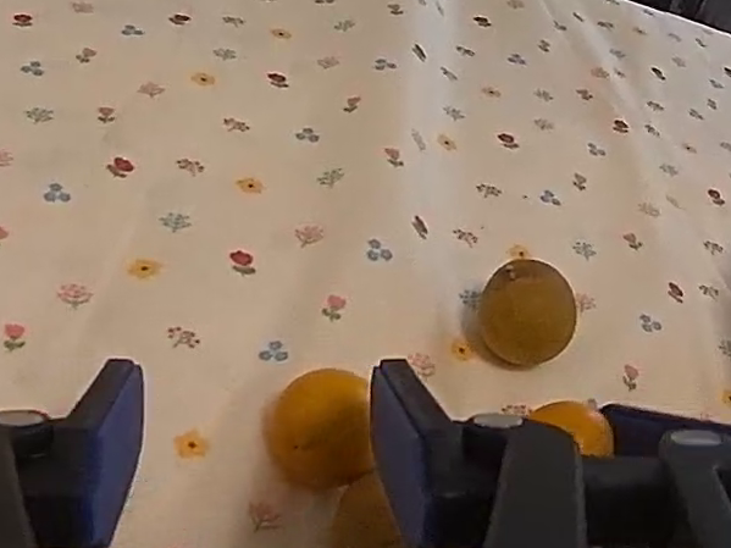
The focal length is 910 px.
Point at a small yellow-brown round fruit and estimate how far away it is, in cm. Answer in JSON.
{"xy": [525, 316], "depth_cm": 21.8}
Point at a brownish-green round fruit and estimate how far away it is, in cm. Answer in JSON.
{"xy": [369, 542], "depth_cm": 16.2}
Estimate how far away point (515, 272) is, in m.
0.22
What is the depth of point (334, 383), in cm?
18.5
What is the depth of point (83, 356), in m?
0.20
